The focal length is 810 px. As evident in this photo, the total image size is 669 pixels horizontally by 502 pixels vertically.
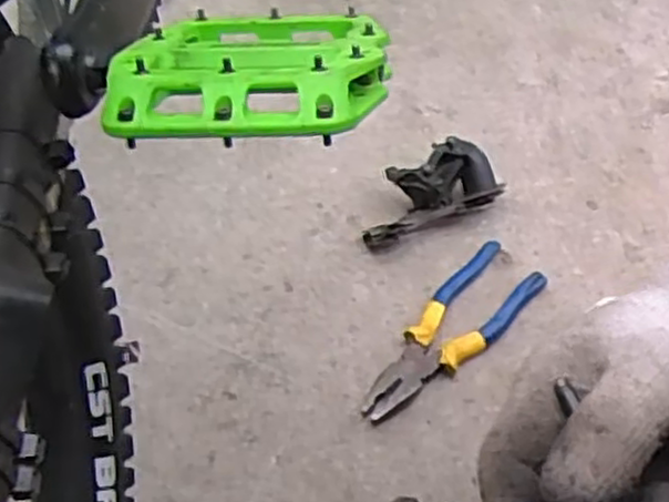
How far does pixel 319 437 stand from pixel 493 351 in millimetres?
160

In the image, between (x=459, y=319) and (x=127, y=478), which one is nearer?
(x=127, y=478)

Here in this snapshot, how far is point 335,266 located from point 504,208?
0.17 meters

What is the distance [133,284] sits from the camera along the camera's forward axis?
2.332 ft

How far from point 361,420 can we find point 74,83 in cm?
40.1

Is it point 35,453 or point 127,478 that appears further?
point 127,478

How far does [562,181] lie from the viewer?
0.76m

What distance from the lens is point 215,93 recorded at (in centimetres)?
26.7

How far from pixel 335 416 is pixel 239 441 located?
3.01 inches

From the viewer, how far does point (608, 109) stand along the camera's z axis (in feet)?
2.67

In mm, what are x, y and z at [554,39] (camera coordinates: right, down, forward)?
(238, -229, 856)

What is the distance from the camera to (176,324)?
692 millimetres

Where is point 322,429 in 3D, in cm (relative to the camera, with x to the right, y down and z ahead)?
(-0.9, 14.0, 63.9)

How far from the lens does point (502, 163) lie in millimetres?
773

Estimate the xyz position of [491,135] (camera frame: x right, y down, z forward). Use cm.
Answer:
(15.7, -11.5, 79.9)

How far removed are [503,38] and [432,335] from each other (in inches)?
14.96

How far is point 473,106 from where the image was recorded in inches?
32.33

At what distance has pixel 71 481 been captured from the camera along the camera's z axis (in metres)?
0.49

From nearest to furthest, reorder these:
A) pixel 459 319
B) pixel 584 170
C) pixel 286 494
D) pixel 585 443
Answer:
pixel 585 443 < pixel 286 494 < pixel 459 319 < pixel 584 170

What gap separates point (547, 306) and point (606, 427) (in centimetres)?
41.4

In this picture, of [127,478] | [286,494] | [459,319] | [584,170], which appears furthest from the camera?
[584,170]

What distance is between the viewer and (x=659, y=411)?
28.8cm

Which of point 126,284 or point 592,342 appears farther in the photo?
point 126,284
